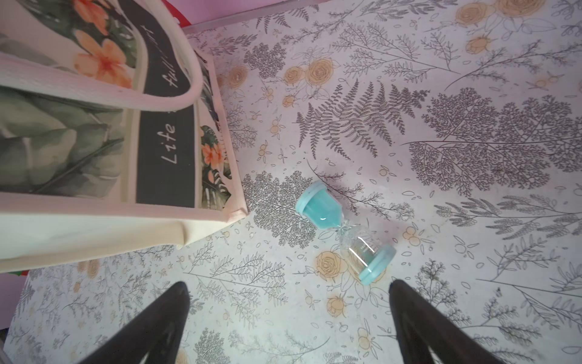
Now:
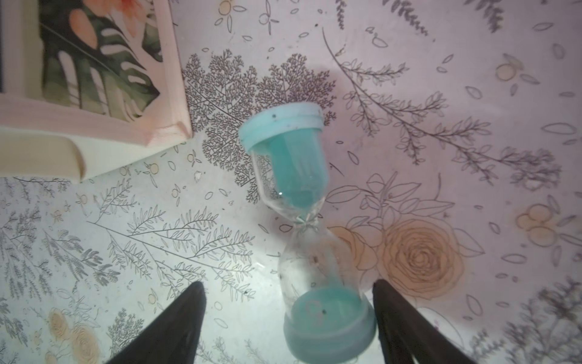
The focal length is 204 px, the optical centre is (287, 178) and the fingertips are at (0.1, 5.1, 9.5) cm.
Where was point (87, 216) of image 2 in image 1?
[183, 269]
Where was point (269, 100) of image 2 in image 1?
[286, 192]
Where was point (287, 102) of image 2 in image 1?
[294, 192]
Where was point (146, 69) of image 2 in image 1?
[225, 184]
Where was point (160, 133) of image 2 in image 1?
[233, 214]
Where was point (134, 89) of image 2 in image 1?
[222, 195]
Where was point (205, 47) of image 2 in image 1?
[253, 170]
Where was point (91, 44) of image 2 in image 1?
[211, 181]
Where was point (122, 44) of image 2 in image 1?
[218, 177]
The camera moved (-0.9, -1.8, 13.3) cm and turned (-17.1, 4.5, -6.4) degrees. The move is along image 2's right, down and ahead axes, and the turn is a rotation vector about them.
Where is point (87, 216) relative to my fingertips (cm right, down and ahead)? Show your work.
Match in image 1: (183, 269)
Lens distortion: small
With the camera's turn undone = (183, 269) rotated by (17.1, -4.5, 6.4) degrees = (165, 193)
Disparity in x = 165 - 87 = 78 px
Pixels from centre = 165 - 287 = -122 px
Depth = (focal length × move right - pixels from centre × move ahead) / disparity = (204 × (-0.9) - (-122) × 13.3) / 78 = (-183.6 - (-1622.6)) / 78 = 1439 / 78 = 18.4 cm
Right of the camera ≈ -18.1 cm
Down from the camera ≈ 3.2 cm
Offset = (right, down, depth) - fingertips = (-18.1, 3.2, 18.4) - (0.1, 5.1, 9.5) = (-18.2, -1.9, 8.9) cm
Would closing now pinch that exact spot? no
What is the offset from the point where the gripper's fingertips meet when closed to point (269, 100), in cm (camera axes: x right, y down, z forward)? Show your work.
Match in image 1: (286, 192)
Lens distortion: small, but non-square pixels can throw off triangulation
Estimated depth ≈ 13.2 cm
Right of the camera ≈ -1.2 cm
Down from the camera ≈ -4.7 cm
Offset = (right, down, depth) - fingertips = (-1.2, -4.7, 13.2) - (0.1, 5.1, 9.5) = (-1.3, -9.8, 3.7) cm
Would closing now pinch that exact spot? no
